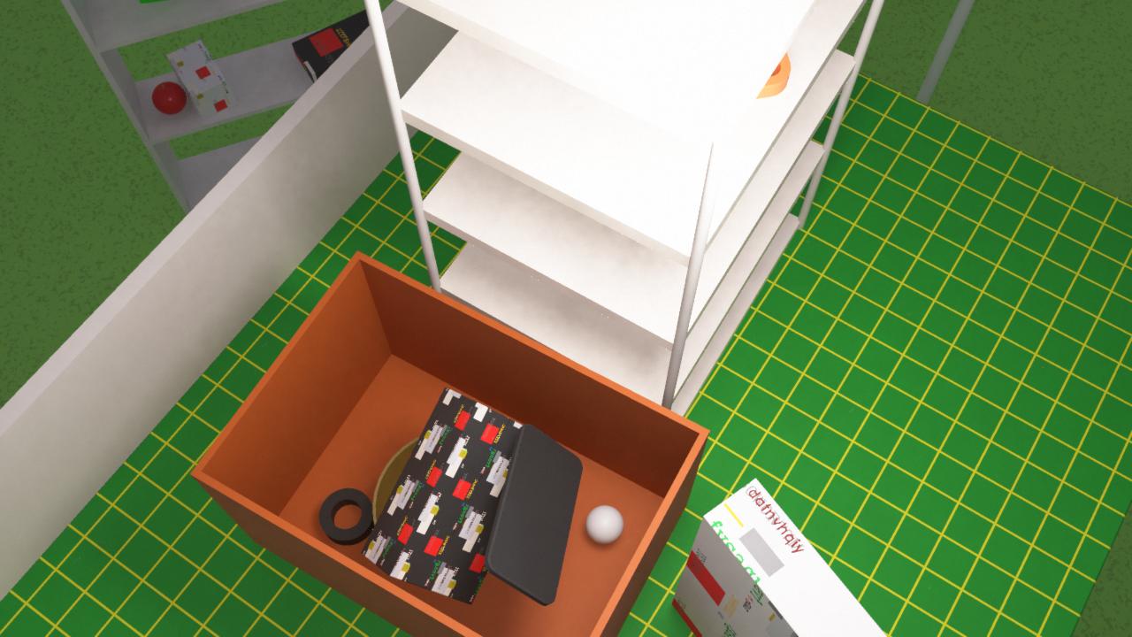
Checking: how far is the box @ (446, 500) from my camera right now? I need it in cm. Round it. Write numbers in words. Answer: One hundred centimetres.
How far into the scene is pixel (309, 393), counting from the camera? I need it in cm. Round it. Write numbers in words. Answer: One hundred ten centimetres.
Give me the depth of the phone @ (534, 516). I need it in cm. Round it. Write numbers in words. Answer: Ninety-eight centimetres.
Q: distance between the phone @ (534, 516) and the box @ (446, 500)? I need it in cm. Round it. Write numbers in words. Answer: Eight centimetres.
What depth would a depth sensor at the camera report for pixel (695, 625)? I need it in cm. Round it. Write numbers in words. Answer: One hundred nine centimetres.
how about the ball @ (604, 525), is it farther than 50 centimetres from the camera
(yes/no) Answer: Yes.
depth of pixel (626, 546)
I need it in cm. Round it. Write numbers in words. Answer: One hundred sixteen centimetres.
